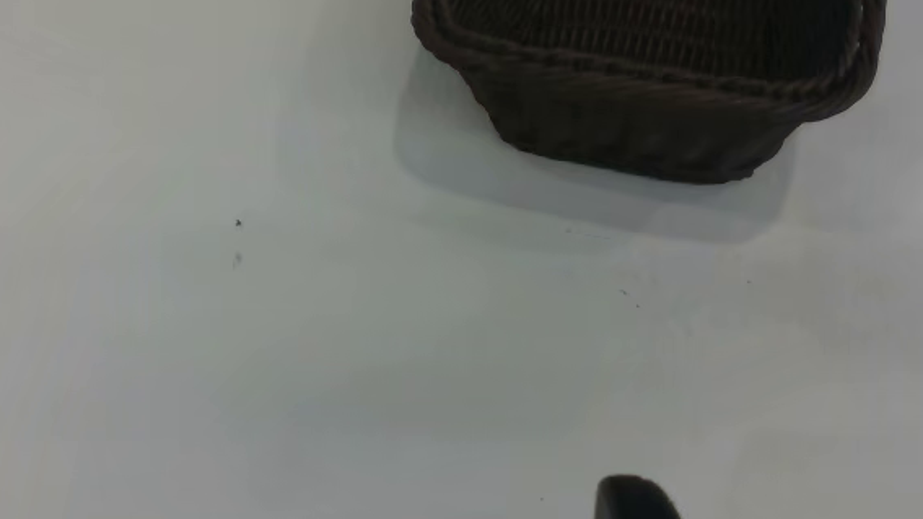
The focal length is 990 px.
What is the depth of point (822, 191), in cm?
50.6
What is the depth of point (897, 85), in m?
0.533
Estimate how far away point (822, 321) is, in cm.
47.4
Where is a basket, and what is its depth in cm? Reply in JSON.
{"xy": [664, 49], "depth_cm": 53.3}
